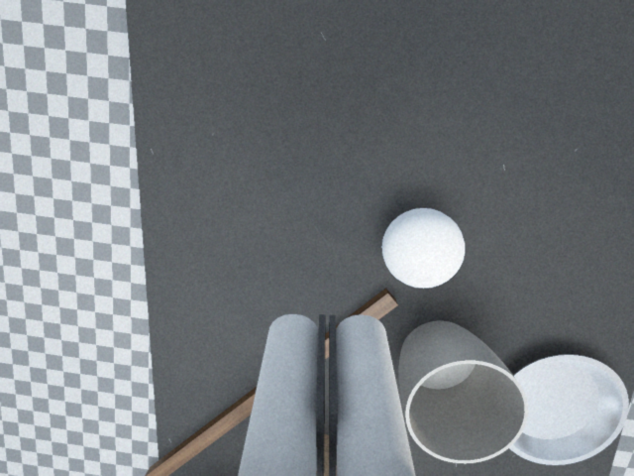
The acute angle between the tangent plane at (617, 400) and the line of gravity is 34°.
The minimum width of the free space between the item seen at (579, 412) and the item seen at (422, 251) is 79 millimeters.
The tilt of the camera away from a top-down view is 14°.
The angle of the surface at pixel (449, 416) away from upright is 7°.
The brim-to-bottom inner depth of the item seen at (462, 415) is 50 millimeters.
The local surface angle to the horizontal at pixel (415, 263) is 22°.
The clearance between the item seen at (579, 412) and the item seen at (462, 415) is 12 millimeters.
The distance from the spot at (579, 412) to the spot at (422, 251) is 165 millimeters.
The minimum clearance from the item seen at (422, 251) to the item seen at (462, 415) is 29 millimeters.
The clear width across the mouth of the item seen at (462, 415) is 56 millimeters.
